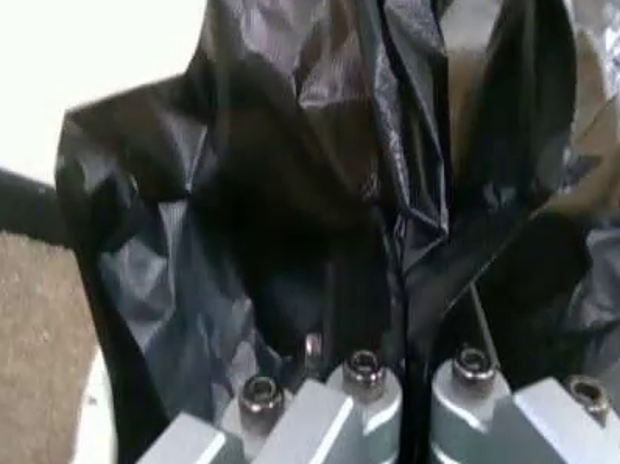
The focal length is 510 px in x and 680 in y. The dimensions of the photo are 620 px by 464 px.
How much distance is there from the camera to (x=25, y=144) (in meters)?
0.477

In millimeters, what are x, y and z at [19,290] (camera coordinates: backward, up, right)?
(-482, -41, -268)

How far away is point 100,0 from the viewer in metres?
0.417

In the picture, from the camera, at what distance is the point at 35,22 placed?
41.6 centimetres

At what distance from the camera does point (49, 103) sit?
1.504 feet

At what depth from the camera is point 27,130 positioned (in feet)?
1.538

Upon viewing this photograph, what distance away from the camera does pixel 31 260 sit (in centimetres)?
50.3

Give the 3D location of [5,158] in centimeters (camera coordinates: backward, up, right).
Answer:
(-48.0, 5.1, -27.8)

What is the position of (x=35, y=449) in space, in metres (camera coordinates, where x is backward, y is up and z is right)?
(-0.421, -0.133, -0.222)

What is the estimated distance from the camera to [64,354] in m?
0.475

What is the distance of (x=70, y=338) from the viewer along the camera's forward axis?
0.486 metres

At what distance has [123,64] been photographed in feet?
1.483
